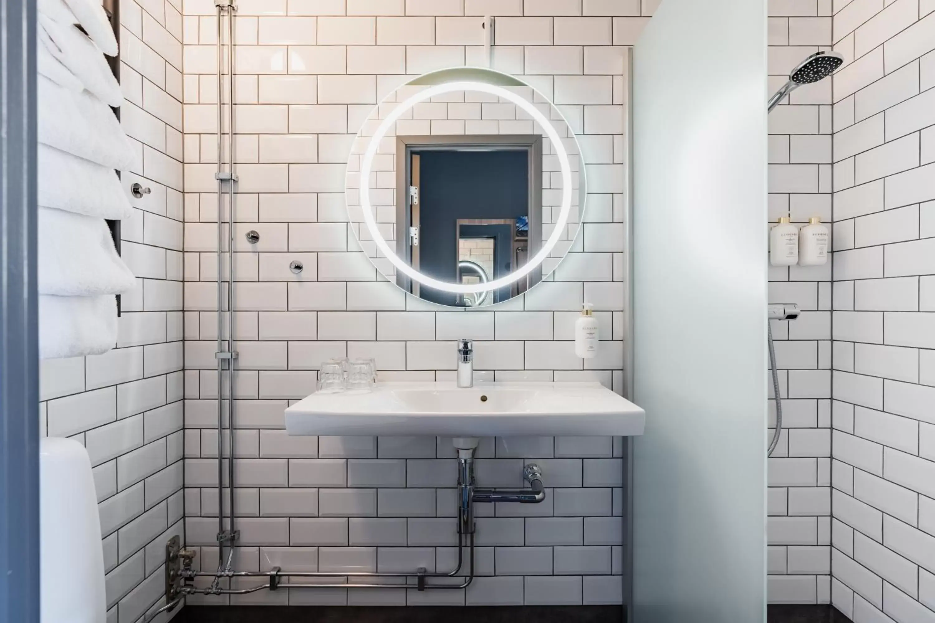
- How far away from the viewer does the shower hose at (774, 390) sit?
- Approx. 1.49 meters.
- How far back from the lens is the illuminated led mirror ring at (369, 208)?
- Approx. 1.56 meters.
- What's the distance from my viewpoint to the pair of wall-mounted bottles at (798, 243)?
- Approx. 1.47 meters.
- What is the true 3D distance from the spot at pixel (451, 284) to the white lotion bottle at (586, 332)?
- Approx. 0.38 meters.
- What's the z-distance of the two drinking glasses at (347, 375) from the camera?
- Approx. 1.49 meters.
